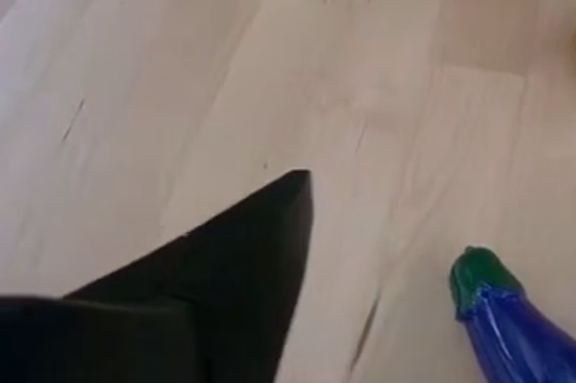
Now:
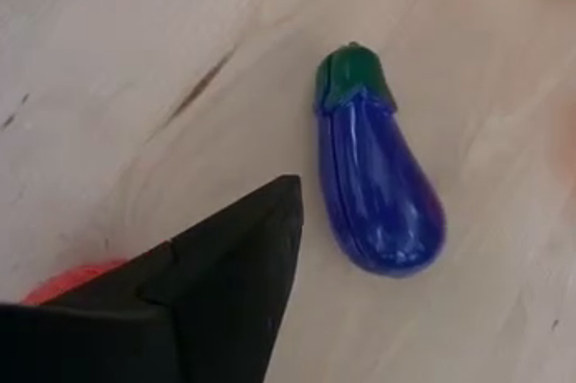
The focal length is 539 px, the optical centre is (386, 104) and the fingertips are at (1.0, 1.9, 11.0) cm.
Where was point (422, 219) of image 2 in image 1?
out of view
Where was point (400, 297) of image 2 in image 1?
out of view
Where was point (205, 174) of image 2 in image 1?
out of view
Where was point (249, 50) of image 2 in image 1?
[393, 281]
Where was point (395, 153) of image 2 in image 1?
[542, 333]
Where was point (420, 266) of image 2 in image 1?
out of view
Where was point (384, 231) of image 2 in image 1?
out of view
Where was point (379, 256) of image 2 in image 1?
out of view
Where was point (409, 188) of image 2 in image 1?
[570, 367]
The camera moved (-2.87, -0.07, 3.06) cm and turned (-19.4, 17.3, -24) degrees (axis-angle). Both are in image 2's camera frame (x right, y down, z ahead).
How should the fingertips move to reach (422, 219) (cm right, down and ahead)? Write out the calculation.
In image 1: out of view, so can't triangulate
Depth by eye ≈ 15.1 cm
Right of the camera = (x - centre x) × depth / focal length = (422 - 386) × 15.1 / 539 = 1.0 cm
Down from the camera = (y - centre y) × depth / focal length = (219 - 104) × 15.1 / 539 = 3.2 cm
Offset = (right, down, depth) - fingertips = (1.0, 3.2, 15.1) - (1.0, 1.9, 11.0) = (0.0, 1.3, 4.1) cm
Would the fingertips close on that exact spot? no
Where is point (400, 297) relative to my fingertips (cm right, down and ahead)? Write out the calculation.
In image 1: out of view, so can't triangulate
Depth by eye ≈ 17.6 cm
Right of the camera = (x - centre x) × depth / focal length = (400 - 386) × 17.6 / 539 = 0.5 cm
Down from the camera = (y - centre y) × depth / focal length = (297 - 104) × 17.6 / 539 = 6.3 cm
Offset = (right, down, depth) - fingertips = (0.5, 6.3, 17.6) - (1.0, 1.9, 11.0) = (-0.5, 4.4, 6.6) cm
Would the fingertips close on that exact spot? no
